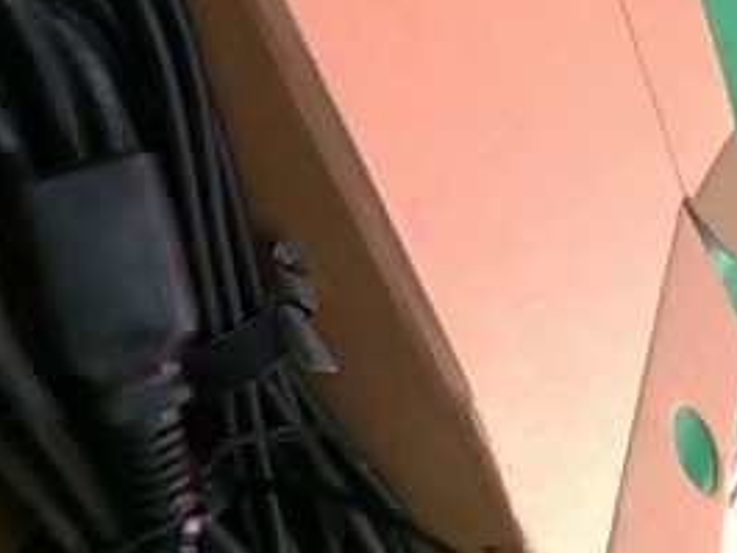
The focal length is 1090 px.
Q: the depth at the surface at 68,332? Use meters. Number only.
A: 0.158
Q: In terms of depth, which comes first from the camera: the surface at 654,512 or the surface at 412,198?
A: surface at 412,198
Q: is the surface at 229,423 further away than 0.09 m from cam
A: yes
